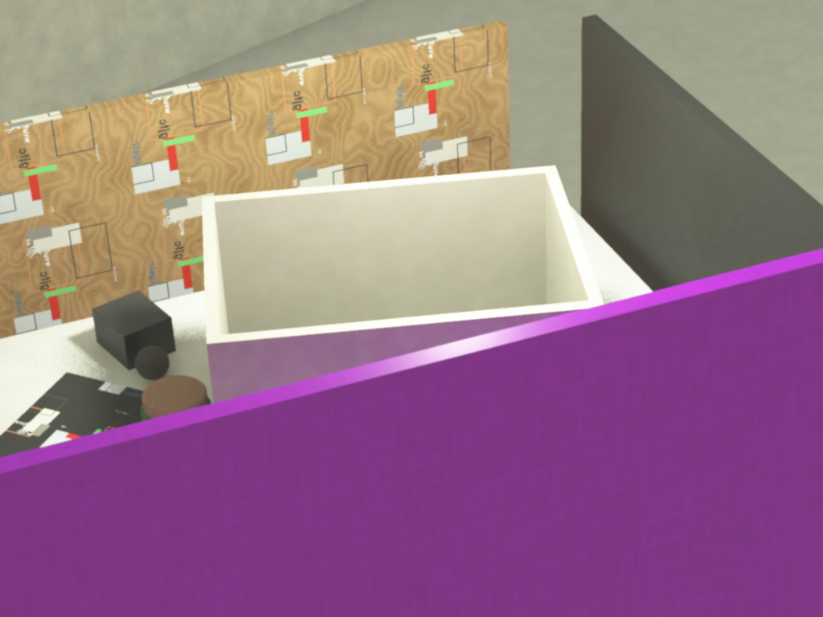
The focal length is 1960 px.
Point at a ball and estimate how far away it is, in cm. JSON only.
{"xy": [152, 362], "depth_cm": 225.9}
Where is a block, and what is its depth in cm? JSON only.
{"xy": [133, 327], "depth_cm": 229.2}
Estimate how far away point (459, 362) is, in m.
1.590
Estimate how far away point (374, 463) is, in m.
1.610
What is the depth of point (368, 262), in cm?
224.9
